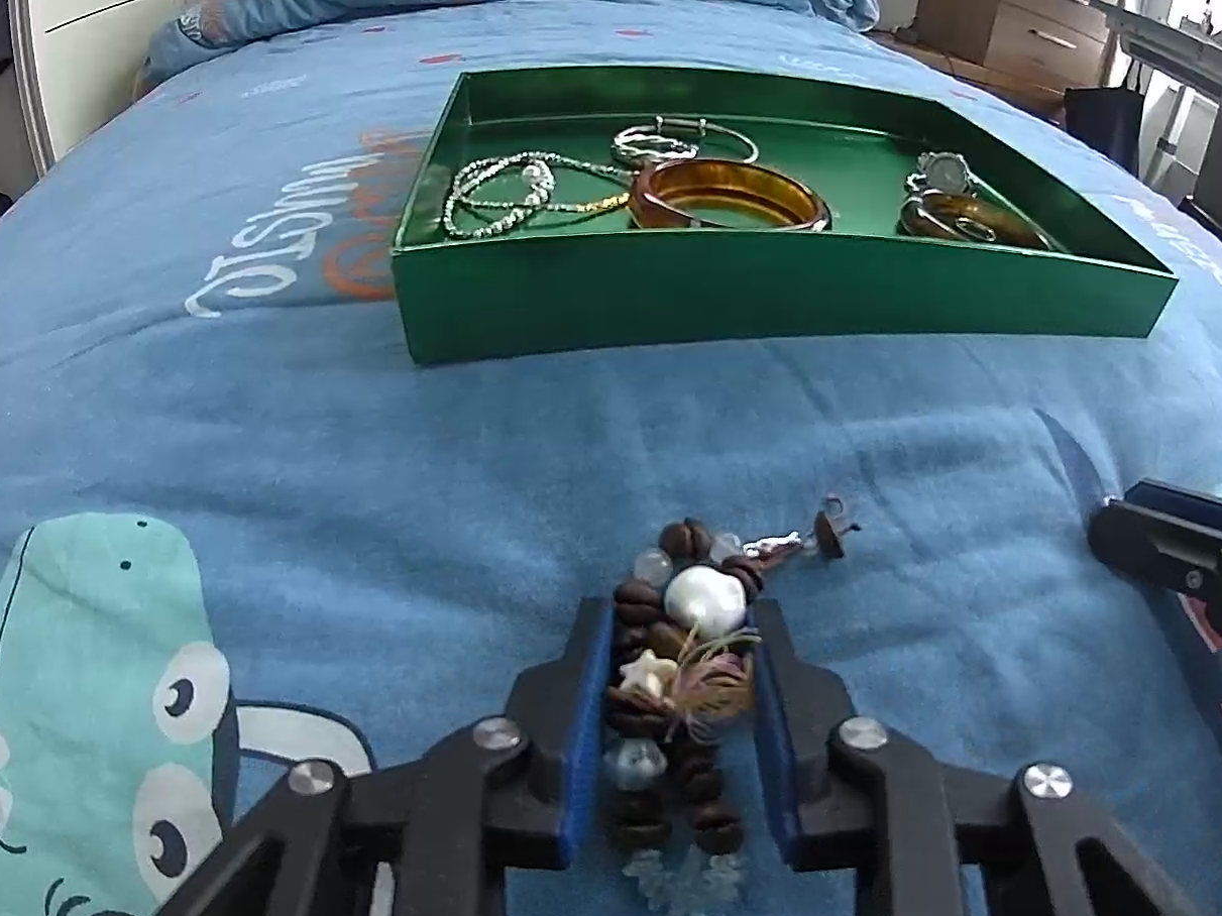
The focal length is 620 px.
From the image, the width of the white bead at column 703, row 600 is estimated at 0.015 meters.
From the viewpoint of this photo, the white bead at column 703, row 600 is 0.110 meters away.
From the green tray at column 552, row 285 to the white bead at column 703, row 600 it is 0.089 meters.
